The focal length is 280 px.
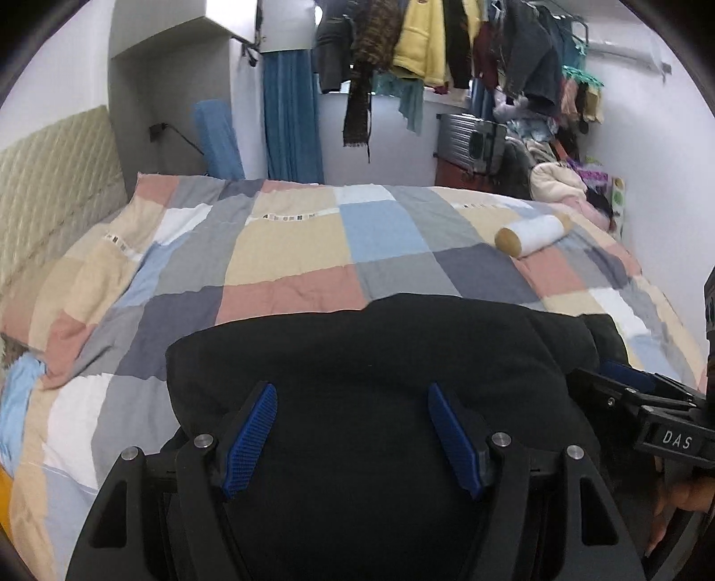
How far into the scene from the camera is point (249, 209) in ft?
2.194

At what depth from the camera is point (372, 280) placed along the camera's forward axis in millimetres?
472

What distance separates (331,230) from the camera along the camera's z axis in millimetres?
599

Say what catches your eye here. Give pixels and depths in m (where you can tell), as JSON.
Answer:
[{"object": "patchwork bedspread", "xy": [294, 250], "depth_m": 0.535}, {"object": "suitcase", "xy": [469, 138], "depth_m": 1.488}, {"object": "blue curtain", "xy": [291, 120], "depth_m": 1.609}, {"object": "black garment", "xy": [367, 357]}]

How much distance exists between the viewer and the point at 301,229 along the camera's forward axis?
0.600m

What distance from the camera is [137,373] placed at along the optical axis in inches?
11.67

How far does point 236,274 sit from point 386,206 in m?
0.428

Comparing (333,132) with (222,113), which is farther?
(333,132)

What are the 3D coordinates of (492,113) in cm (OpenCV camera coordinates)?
(111.9, -160.5, 158.0)

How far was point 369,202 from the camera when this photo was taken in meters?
0.711

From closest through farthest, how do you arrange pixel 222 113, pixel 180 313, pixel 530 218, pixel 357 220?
pixel 180 313 → pixel 357 220 → pixel 530 218 → pixel 222 113

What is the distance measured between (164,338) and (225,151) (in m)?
0.932

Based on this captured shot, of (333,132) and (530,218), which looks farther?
(333,132)

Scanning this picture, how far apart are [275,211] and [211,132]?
1.722 ft

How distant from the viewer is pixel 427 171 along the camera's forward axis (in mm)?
2123

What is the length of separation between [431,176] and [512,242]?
1998mm

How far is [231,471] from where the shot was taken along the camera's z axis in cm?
6.1

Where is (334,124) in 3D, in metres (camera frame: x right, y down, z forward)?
(-0.149, -1.451, 1.771)
